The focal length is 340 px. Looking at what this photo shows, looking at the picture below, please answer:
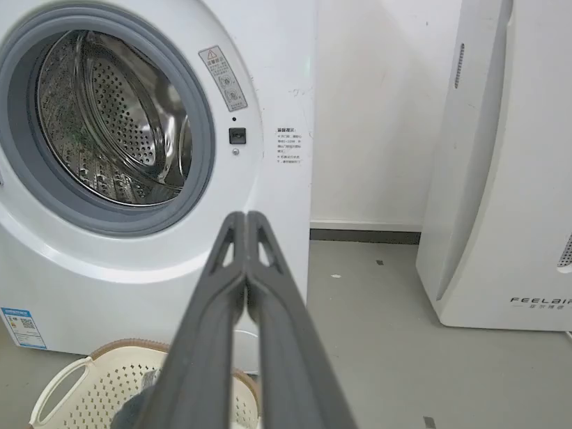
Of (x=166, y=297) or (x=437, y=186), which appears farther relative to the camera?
(x=437, y=186)

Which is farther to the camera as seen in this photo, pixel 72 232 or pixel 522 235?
pixel 522 235

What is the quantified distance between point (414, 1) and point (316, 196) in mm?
528

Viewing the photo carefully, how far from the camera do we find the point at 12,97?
441mm

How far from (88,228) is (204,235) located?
0.200 meters

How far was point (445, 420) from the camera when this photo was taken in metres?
0.621

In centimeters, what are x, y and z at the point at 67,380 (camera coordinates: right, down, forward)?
(-35.9, 27.6, 52.5)

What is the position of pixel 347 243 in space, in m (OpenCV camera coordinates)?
(0.187, 0.087, 1.101)

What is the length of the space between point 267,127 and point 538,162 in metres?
0.449

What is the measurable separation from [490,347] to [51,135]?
3.111 feet

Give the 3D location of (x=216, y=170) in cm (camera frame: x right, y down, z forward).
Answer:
(-9.8, -6.3, 47.1)

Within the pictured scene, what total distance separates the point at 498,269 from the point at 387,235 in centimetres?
38.7

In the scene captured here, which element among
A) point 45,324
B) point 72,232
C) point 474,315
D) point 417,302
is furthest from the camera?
point 417,302

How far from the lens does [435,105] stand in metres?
0.890

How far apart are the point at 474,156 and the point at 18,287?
0.861 m

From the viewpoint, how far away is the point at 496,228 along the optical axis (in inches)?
25.58

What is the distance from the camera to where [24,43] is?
39.5cm

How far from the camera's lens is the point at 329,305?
86.2 centimetres

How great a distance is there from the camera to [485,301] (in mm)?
747

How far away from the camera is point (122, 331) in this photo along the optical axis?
24.08 inches

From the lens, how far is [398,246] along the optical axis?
1086mm

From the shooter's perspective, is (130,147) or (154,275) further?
(130,147)

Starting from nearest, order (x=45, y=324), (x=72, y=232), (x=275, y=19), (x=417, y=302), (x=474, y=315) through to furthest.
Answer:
(x=275, y=19)
(x=72, y=232)
(x=45, y=324)
(x=474, y=315)
(x=417, y=302)
